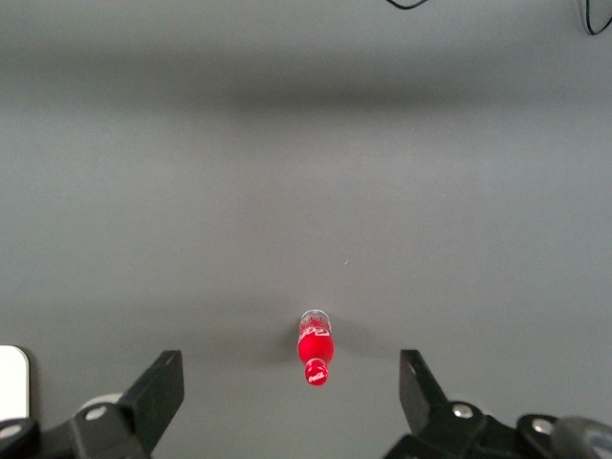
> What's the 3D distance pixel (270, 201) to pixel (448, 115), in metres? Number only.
0.316
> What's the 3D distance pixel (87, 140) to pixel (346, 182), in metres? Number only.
0.418
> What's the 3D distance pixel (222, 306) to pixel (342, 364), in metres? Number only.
0.227
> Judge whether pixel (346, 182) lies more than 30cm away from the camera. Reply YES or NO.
YES
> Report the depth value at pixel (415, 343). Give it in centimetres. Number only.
66.3
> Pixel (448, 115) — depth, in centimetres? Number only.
60.4
